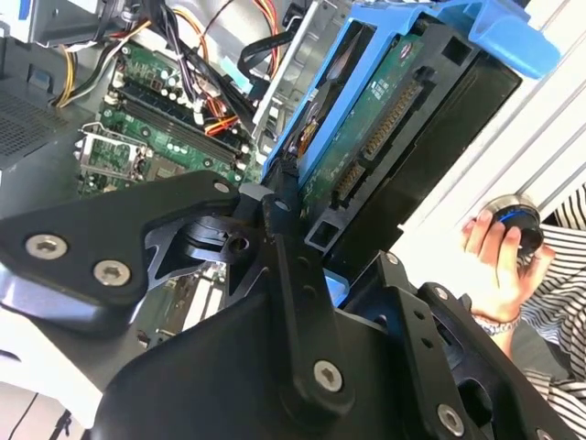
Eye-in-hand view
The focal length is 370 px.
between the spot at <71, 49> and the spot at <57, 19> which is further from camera the spot at <71, 49>
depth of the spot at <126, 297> 0.063m
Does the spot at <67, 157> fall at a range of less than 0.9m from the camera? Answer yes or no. yes
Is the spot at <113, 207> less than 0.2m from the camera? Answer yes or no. yes
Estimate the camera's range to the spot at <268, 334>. 0.074m
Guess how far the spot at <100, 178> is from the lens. 0.431m
